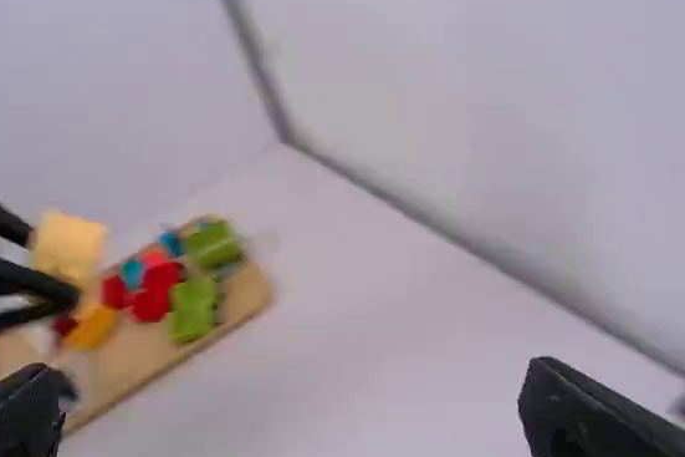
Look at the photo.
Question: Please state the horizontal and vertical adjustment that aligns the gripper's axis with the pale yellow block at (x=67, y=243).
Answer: 0.116 metres left, 0.053 metres down

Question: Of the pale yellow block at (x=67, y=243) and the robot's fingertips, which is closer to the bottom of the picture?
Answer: the robot's fingertips

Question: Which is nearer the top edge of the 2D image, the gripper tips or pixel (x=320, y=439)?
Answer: the gripper tips

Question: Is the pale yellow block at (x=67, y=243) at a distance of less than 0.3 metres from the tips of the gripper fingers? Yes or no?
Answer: yes

